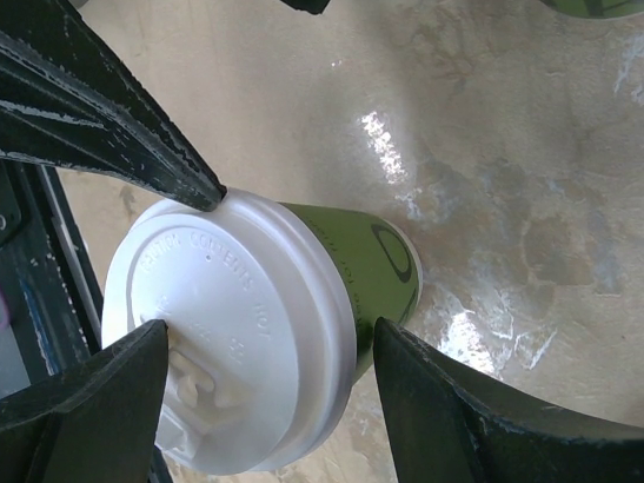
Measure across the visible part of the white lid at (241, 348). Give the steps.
Actual size ≈ 8.4 cm
Edges: (163, 202), (300, 456)
Size in pixels = √((300 − 163)² + (456 − 202)²) = 289 px
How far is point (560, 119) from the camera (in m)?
0.174
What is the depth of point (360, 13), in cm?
21.3
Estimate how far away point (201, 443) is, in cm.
13.7
